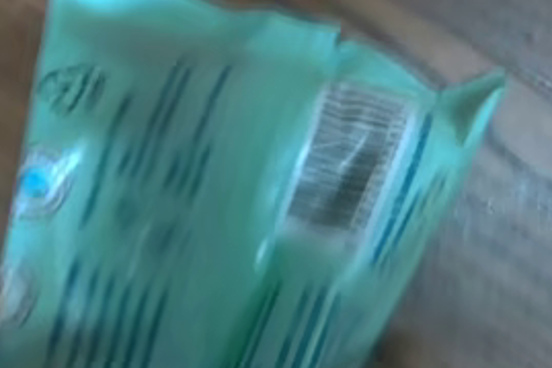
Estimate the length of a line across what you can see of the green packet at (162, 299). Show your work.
True size ~ 6.0 cm
Edges: (5, 248), (360, 365)
Apparent size = sqrt((360 - 5)**2 + (365 - 248)**2) = 374 px
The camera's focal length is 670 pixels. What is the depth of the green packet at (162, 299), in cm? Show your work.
Distance = focal length * true size / apparent size = 670 * 6.0 / 374 = 10.7 cm
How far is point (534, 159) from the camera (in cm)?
12.2
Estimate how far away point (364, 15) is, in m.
0.125
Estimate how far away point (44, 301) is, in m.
0.105
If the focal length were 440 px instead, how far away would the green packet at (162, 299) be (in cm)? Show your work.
Distance = focal length * true size / apparent size = 440 * 6.0 / 374 = 7.1 cm
